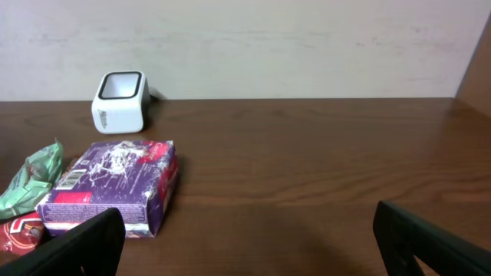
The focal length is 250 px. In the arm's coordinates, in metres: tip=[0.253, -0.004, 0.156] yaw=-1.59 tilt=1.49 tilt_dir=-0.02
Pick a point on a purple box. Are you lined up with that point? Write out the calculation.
Purple box: pixel (120, 177)
Going straight down, the gripper lands: below the picture
Error right in the picture ≈ -0.139 m
Error up in the picture ≈ 0.152 m
Picture right, in the arm's axes = (cos(yaw), sin(yaw)) = (cos(-1.59), sin(-1.59)) = (-0.019, -1.000)
Picture up, in the arm's axes = (-sin(yaw), cos(yaw)) = (1.000, -0.019)
Move = error right × picture right + error up × picture up = -0.139 × (-0.019, -1.000) + 0.152 × (1.000, -0.019) = (0.155, 0.136) m
Goal = tip + move = (0.253, -0.004) + (0.155, 0.136) = (0.408, 0.132) m
Length of the move = √(0.155² + 0.136²) = 0.206 m
Lined up (within 0.02 m)? 0.206 ≥ 0.02, so no
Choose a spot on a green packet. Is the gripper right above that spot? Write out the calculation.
Green packet: pixel (36, 176)
Going straight down, the gripper lands: below the picture
Error right in the picture ≈ -0.266 m
Error up in the picture ≈ 0.182 m
Picture right, in the arm's axes = (cos(yaw), sin(yaw)) = (cos(-1.59), sin(-1.59)) = (-0.019, -1.000)
Picture up, in the arm's axes = (-sin(yaw), cos(yaw)) = (1.000, -0.019)
Move = error right × picture right + error up × picture up = -0.266 × (-0.019, -1.000) + 0.182 × (1.000, -0.019) = (0.187, 0.263) m
Goal = tip + move = (0.253, -0.004) + (0.187, 0.263) = (0.440, 0.259) m
Length of the move = √(0.187² + 0.263²) = 0.323 m
Lined up (within 0.02 m)? 0.323 ≥ 0.02, so no
